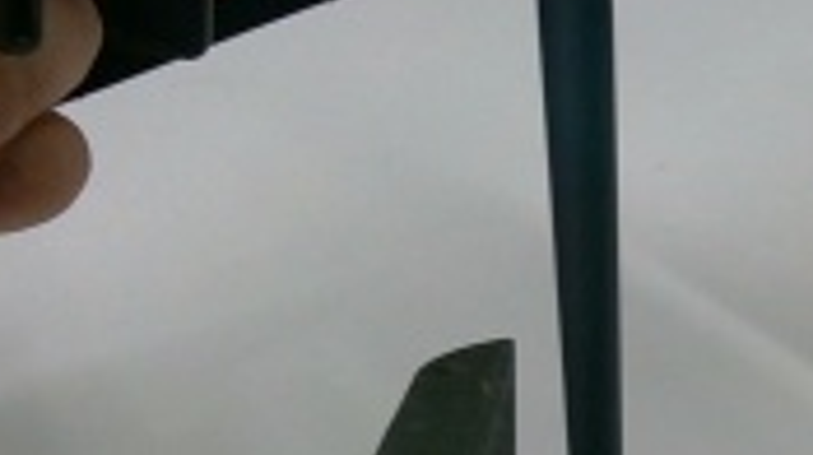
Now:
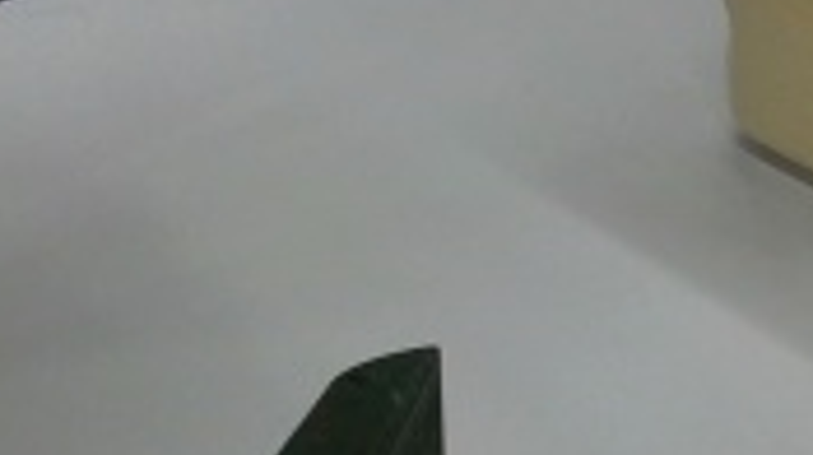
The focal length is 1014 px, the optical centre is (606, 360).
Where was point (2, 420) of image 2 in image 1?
out of view
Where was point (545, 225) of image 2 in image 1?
[680, 307]
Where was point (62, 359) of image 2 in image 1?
[209, 422]
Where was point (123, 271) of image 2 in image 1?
[266, 336]
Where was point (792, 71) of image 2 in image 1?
out of view
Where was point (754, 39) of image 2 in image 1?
out of view
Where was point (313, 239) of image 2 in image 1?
[450, 311]
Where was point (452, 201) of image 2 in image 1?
hidden
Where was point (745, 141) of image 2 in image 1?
out of view
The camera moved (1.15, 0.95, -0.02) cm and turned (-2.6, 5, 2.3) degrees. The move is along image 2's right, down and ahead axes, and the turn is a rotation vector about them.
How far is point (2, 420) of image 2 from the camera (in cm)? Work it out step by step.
Match in image 1: out of view, so can't triangulate
Estimated depth: about 24.3 cm
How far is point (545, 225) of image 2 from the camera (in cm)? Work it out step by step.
Match in image 1: (680, 307)
Lens distortion: small
Without the rotation = (680, 307) rotated by (2.6, -5, -2.3) degrees = (588, 260)
Disparity in x = 588 - 545 = 43 px
Pixels from centre = 588 - 606 = -18 px
Depth = (focal length * move right - pixels from centre * move ahead) / disparity = (1014 * 1.15 - (-18) * (-0.02)) / 43 = (1166.1 - 0.36) / 43 = 1165.74 / 43 = 27.1 cm
